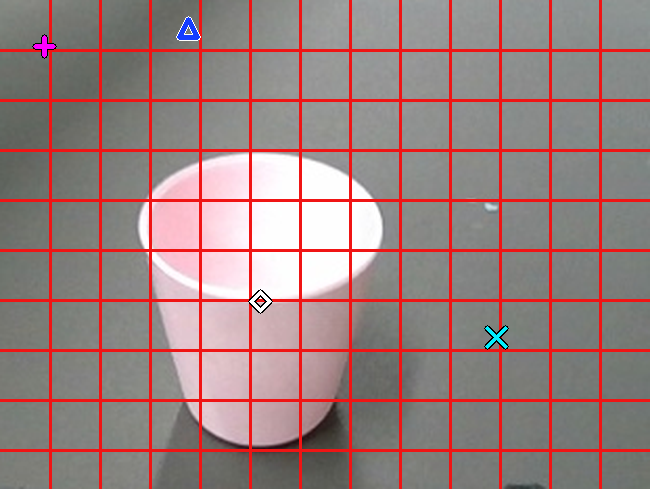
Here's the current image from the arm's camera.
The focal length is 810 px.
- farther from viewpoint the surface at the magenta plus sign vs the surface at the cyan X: The surface at the magenta plus sign
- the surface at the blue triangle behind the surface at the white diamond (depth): 332 millimetres
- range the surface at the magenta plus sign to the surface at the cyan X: 360 millimetres
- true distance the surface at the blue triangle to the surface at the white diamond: 379 millimetres
